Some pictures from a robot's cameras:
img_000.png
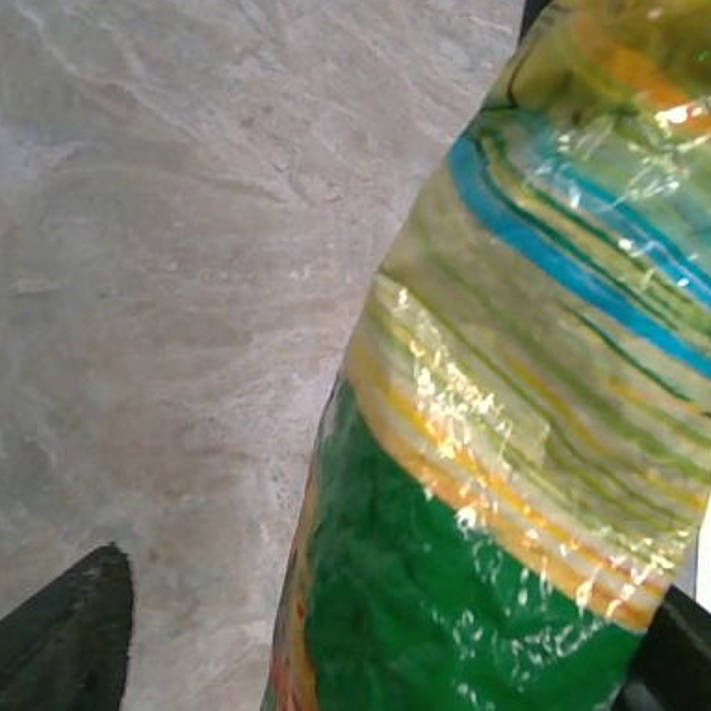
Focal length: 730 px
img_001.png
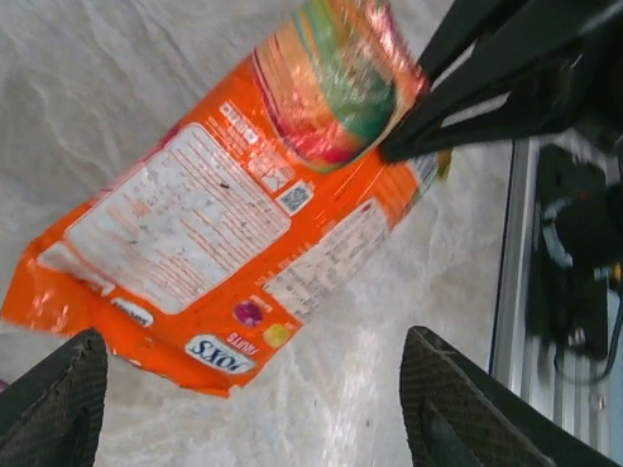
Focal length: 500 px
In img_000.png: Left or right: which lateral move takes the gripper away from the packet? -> Left
